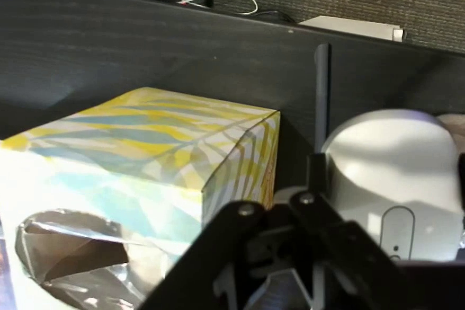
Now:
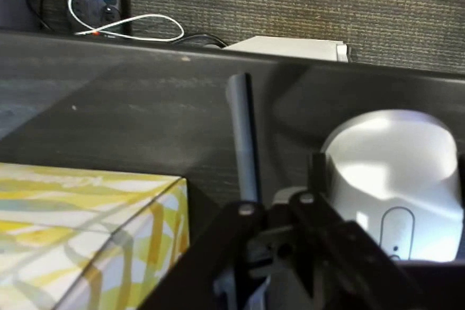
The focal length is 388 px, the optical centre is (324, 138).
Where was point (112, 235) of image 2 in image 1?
[246, 133]
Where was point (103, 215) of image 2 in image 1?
[237, 123]
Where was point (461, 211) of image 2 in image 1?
moved
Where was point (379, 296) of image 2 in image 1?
on the gripper
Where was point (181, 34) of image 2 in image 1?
[255, 9]
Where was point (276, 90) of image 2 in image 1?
[347, 57]
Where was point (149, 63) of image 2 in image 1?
[266, 33]
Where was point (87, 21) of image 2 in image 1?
out of view
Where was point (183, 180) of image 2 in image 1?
[279, 113]
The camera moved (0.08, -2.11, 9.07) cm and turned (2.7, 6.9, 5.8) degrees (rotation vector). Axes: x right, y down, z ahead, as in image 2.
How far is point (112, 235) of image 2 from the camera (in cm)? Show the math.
Match in image 1: (246, 133)
Lens distortion: small
Without the rotation = (246, 133) rotated by (-2.7, -6.9, -5.8) degrees = (197, 162)
Disparity in x = 197 - 112 = 85 px
Pixels from centre = 197 - 324 = -127 px
Depth = (focal length · move right - pixels from centre · move ahead) / disparity = (388 · 0.08 - (-127) · 9.07) / 85 = (31.04 - (-1151.89)) / 85 = 1182.93 / 85 = 13.9 cm
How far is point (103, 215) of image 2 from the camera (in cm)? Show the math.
Match in image 1: (237, 123)
Lens distortion: small
Without the rotation = (237, 123) rotated by (-2.7, -6.9, -5.8) degrees = (186, 153)
Disparity in x = 186 - 103 = 83 px
Pixels from centre = 186 - 324 = -138 px
Depth = (focal length · move right - pixels from centre · move ahead) / disparity = (388 · 0.08 - (-138) · 9.07) / 83 = (31.04 - (-1251.66)) / 83 = 1282.7 / 83 = 15.5 cm
